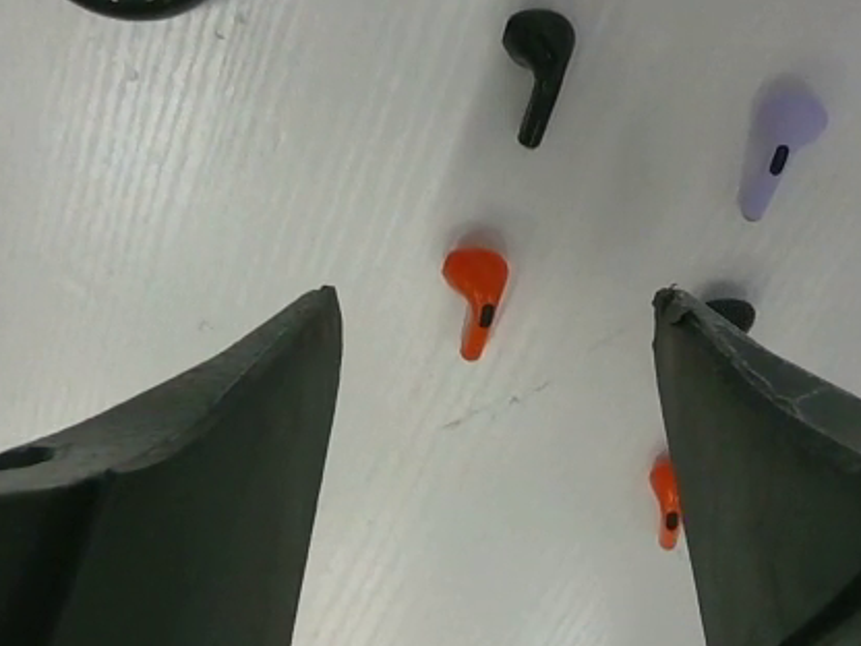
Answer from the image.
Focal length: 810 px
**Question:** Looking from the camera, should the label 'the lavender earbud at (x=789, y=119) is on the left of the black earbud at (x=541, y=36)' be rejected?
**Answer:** Yes.

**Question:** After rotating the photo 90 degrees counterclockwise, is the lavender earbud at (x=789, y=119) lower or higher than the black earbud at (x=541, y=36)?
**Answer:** Higher.

